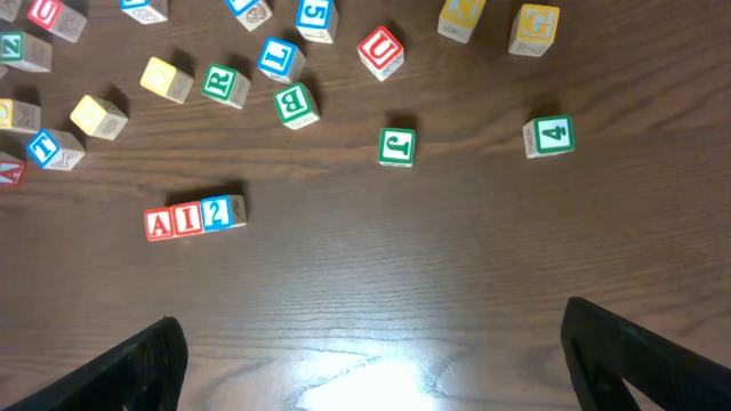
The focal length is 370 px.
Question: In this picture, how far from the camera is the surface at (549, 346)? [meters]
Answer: 0.333

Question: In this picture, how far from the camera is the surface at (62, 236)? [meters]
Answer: 0.401

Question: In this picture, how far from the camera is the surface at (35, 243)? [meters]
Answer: 0.406

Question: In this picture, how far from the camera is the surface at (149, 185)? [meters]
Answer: 0.386

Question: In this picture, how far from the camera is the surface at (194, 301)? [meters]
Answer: 0.380

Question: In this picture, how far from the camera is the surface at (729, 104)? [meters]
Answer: 0.313

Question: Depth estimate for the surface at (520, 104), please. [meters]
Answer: 0.335

